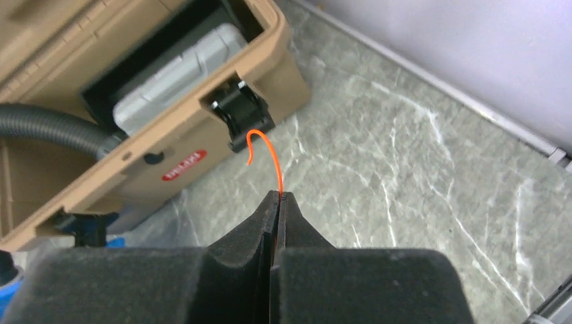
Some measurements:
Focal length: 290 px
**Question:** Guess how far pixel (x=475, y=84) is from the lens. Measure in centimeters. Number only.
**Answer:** 37.6

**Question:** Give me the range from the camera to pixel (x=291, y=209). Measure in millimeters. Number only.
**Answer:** 114

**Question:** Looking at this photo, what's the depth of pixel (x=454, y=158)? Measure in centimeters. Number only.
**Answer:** 36.3

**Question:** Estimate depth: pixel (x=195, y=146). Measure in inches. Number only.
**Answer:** 15.6

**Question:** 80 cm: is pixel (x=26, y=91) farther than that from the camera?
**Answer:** nope

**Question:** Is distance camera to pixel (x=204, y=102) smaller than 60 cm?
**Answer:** yep

